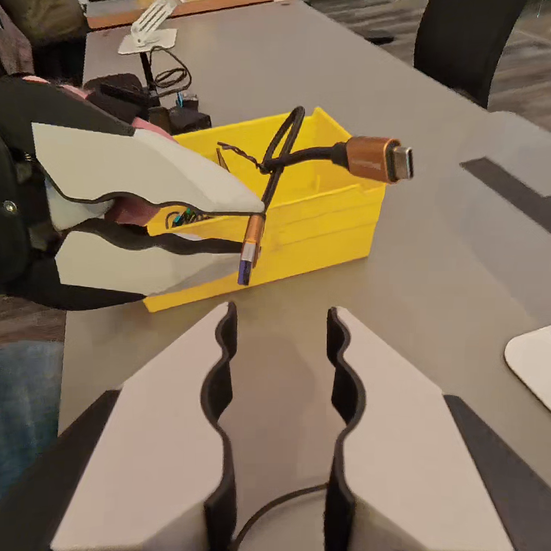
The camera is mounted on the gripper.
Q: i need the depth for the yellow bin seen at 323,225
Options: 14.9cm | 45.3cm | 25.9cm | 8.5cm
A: 45.3cm
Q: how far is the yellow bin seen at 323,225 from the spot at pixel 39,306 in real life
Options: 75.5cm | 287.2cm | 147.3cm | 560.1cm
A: 147.3cm
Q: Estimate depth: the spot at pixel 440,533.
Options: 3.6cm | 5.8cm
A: 5.8cm
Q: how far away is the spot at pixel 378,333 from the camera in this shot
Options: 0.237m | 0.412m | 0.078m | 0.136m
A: 0.412m
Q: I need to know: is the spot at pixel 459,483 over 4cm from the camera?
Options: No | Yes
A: Yes
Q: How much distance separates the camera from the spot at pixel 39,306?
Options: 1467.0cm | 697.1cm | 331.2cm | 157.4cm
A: 157.4cm
